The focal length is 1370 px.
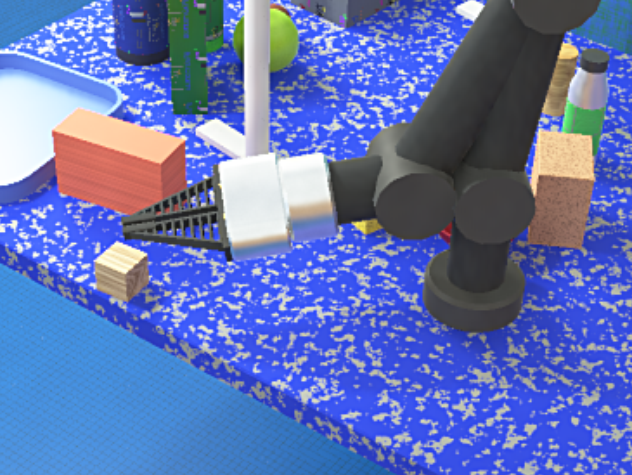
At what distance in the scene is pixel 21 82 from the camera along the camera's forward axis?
157.3 cm

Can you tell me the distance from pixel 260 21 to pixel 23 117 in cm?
31.6

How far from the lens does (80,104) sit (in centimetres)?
154.1

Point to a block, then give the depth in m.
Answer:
(116, 162), 1.357 m

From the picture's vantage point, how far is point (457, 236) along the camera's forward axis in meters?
1.233

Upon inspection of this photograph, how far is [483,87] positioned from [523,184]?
98 mm

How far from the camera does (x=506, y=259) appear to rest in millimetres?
1252

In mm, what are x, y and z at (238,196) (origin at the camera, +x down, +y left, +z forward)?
(-35, 67, 1200)

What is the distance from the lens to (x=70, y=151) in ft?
4.519

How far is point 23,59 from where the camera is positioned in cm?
158.4

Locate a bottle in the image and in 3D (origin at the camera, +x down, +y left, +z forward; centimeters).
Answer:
(587, 97), at (-14.7, -28.5, 142.8)

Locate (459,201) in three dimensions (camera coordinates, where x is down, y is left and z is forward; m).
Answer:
(-0.031, -0.123, 1.177)

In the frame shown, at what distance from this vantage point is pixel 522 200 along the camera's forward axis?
1.180 meters

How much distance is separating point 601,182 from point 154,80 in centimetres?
51.9

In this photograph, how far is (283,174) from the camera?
1.187 m
